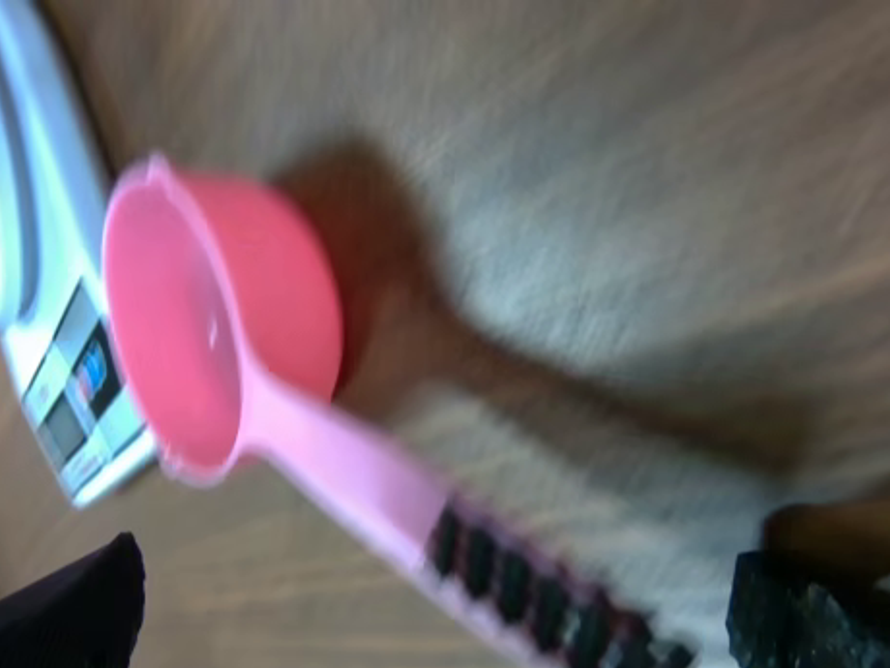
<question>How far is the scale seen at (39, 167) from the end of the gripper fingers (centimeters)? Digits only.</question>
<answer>21.2</answer>
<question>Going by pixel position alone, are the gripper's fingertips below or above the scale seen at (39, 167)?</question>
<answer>below</answer>
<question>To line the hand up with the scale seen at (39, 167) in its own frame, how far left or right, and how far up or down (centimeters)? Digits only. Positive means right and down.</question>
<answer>[-14.4, -3.8]</answer>
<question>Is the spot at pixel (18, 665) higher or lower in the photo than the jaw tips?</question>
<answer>lower</answer>
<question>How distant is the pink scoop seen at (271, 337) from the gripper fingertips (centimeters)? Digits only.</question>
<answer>6.2</answer>
